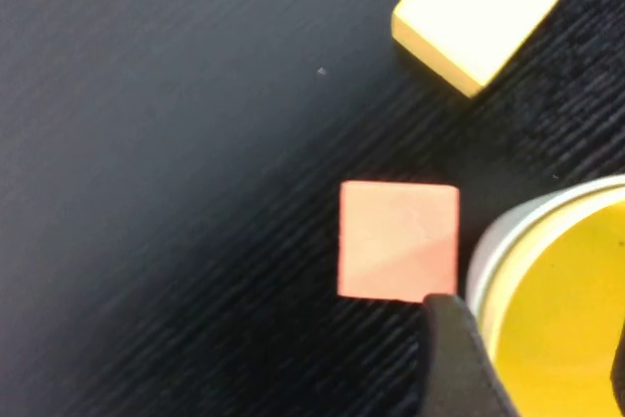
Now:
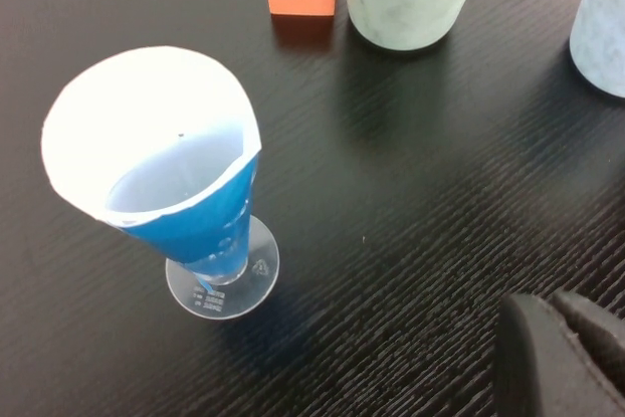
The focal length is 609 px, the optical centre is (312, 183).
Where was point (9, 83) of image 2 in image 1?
[26, 358]
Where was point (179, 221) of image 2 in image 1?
out of view
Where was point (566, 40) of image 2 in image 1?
out of view
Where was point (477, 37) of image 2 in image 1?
out of view
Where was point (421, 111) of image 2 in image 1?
out of view
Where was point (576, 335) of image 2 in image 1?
on the gripper
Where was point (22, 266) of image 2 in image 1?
out of view
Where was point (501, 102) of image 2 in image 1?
out of view
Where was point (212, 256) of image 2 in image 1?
out of view
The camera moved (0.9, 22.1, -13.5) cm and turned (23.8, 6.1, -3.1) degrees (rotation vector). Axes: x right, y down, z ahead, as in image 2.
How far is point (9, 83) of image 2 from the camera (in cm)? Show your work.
Match in image 1: (26, 358)
Lens distortion: small
With the camera's turn undone = (26, 358) rotated by (-23.8, -6.1, 3.1) degrees = (-167, 693)
Parallax in y = 693 − 83 = 610 px
Pixels from centre = 693 − 183 = 510 px
Depth = (focal length × move down − pixels from centre × move ahead) ÷ parallax = (609 × 22.1 − 510 × (-13.5)) ÷ 610 = (13458.9 − (-6885)) ÷ 610 = 20343.9 ÷ 610 = 33.4 cm
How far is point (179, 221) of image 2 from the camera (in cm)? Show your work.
Match in image 1: out of view, so can't triangulate
Estimated depth ≈ 15.7 cm
